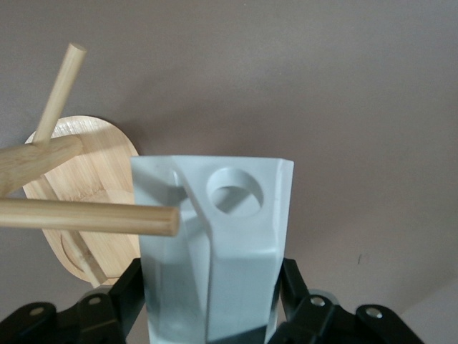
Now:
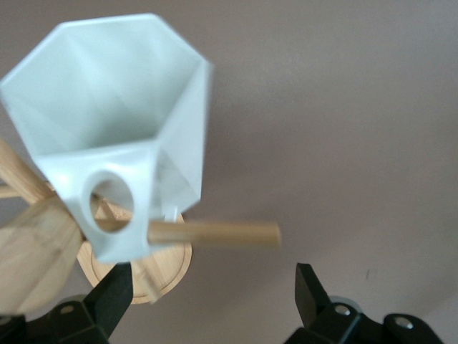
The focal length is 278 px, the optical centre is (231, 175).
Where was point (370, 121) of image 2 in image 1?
[367, 97]
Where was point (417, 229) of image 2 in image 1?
[415, 214]
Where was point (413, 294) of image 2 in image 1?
[407, 280]
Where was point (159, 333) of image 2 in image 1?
hidden
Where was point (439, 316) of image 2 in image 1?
[434, 302]
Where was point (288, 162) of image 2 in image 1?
[276, 140]
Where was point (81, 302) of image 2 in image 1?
on the gripper
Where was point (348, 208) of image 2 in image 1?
[341, 191]
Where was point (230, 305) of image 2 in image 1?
hidden
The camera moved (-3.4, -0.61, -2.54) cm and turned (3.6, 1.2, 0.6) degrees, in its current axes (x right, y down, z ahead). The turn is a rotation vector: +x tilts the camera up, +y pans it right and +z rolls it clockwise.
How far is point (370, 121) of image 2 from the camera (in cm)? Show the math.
Match in image 1: (367, 97)
Lens distortion: small
Without the rotation = (367, 97) rotated by (-3.6, -1.2, -0.6) degrees = (357, 115)
Parallax in x = 357 − 370 = -13 px
Pixels from centre = 357 − 231 = 126 px
Depth = (focal length × move right − pixels from centre × move ahead) ÷ parallax = (278 × (-3.4) − 126 × (-2.54)) ÷ (-13) = (-945.2 − (-320.04)) ÷ (-13) = -625.16 ÷ (-13) = 48.1 cm
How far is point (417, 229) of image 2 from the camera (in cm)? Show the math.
Match in image 1: (415, 214)
Lens distortion: small
Without the rotation = (415, 214) rotated by (-3.6, -1.2, -0.6) degrees = (409, 229)
Parallax in x = 409 − 417 = -8 px, too small to triangulate
Depth by eye ≈ 56.2 cm
